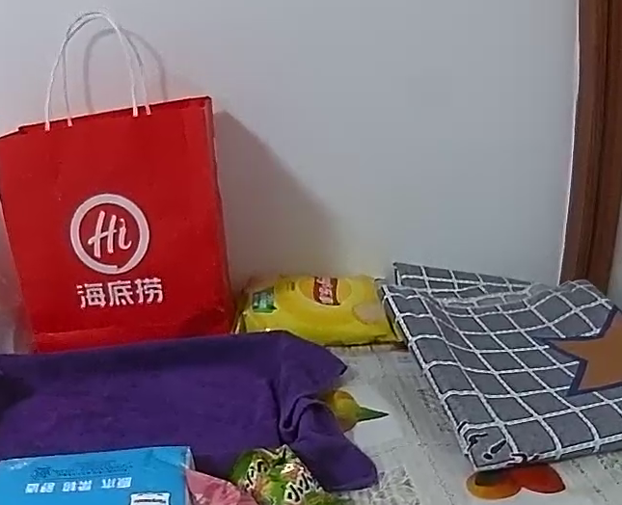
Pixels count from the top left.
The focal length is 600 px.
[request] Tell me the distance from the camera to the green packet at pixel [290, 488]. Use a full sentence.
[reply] Along the camera's viewing axis, the green packet at pixel [290, 488] is 38.0 cm out.
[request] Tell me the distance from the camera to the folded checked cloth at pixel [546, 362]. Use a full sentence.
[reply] Along the camera's viewing axis, the folded checked cloth at pixel [546, 362] is 56.5 cm out.
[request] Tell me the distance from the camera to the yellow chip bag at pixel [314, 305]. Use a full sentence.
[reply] Along the camera's viewing axis, the yellow chip bag at pixel [314, 305] is 65.8 cm out.
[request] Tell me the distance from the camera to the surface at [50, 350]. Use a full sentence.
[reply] Along the camera's viewing axis, the surface at [50, 350] is 61.6 cm out.
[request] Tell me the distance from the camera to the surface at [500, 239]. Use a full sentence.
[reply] Along the camera's viewing axis, the surface at [500, 239] is 75.9 cm out.
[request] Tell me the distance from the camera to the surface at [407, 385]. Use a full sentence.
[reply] Along the camera's viewing axis, the surface at [407, 385] is 57.1 cm out.
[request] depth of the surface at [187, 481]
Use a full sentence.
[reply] From the viewpoint of this photo, the surface at [187, 481] is 36.3 cm away.
